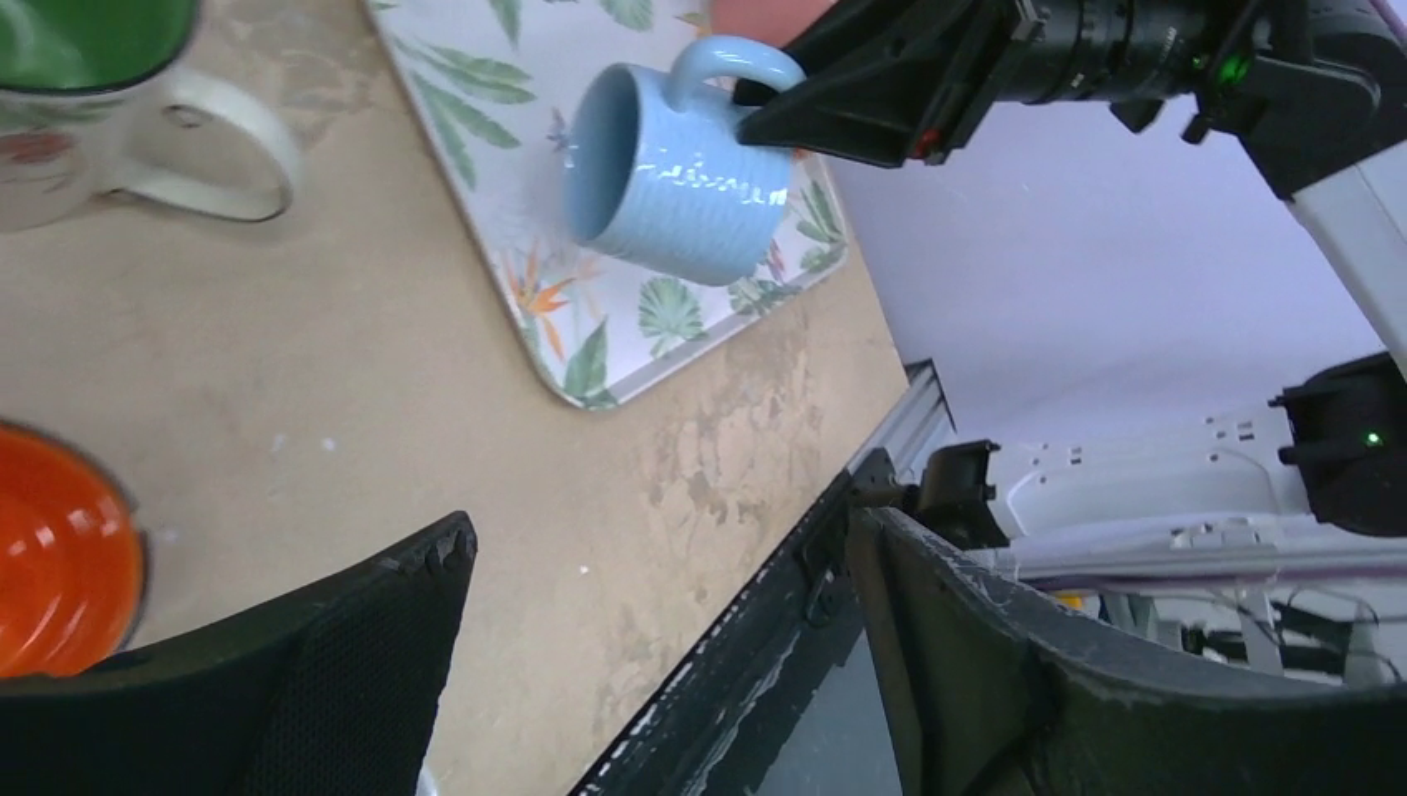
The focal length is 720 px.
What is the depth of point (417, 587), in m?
0.119
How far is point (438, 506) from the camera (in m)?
0.369
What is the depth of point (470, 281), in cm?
40.9
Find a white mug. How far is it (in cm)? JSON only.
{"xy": [70, 158], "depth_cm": 22.5}
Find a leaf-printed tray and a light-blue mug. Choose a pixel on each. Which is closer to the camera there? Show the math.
Leaf-printed tray: pixel (500, 58), depth ≈ 44.8 cm
Light-blue mug: pixel (676, 191), depth ≈ 32.3 cm
Compare the depths: 32.3 < 44.8
Closer: light-blue mug
